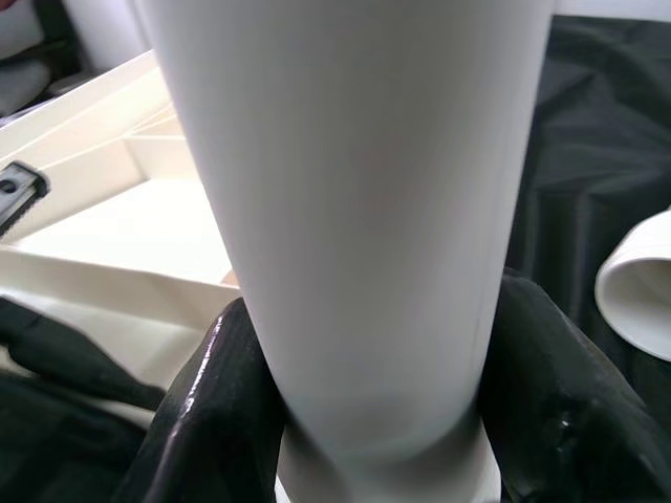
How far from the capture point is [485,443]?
0.071m

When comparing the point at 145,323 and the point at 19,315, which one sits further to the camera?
the point at 145,323

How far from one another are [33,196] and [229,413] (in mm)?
165

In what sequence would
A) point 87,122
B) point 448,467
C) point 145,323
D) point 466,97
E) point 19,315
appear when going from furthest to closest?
point 87,122, point 145,323, point 19,315, point 448,467, point 466,97

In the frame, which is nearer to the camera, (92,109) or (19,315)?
(19,315)

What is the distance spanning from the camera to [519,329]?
0.205 feet

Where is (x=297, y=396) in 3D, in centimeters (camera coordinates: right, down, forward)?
(-0.6, 2.1, 6.0)

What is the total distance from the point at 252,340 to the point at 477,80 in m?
0.046

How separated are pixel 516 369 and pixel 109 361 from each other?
0.143 meters

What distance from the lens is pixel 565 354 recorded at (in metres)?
0.058

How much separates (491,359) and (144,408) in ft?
0.400

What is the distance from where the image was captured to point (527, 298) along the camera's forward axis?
0.217 feet

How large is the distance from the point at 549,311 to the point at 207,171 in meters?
0.053

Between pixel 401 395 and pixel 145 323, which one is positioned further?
pixel 145 323

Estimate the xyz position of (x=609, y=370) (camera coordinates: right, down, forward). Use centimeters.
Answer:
(3.8, 1.7, 5.8)

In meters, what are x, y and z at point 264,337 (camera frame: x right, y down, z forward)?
(-0.010, 0.013, 0.058)

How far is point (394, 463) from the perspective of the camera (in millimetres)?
63

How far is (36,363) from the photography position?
0.467ft

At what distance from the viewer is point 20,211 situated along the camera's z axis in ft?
0.556

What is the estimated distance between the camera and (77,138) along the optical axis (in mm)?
304

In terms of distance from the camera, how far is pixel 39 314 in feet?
0.505

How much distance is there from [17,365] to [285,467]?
12.2cm

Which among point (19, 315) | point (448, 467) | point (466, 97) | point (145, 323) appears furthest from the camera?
point (145, 323)
